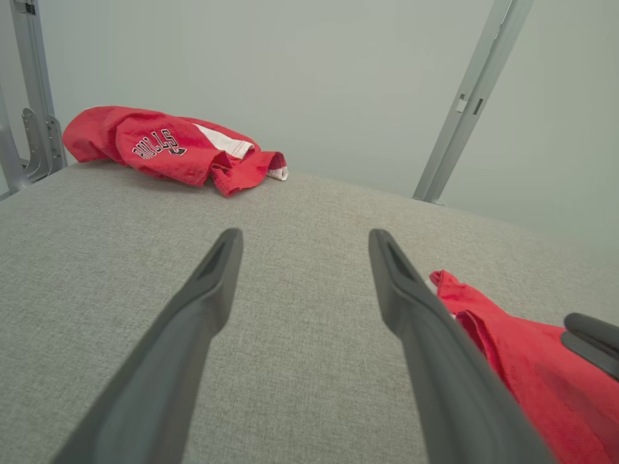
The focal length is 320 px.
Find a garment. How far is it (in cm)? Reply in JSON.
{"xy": [188, 150], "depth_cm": 36.5}
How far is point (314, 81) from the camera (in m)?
0.630
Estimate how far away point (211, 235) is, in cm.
30.1
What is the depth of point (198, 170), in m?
0.345
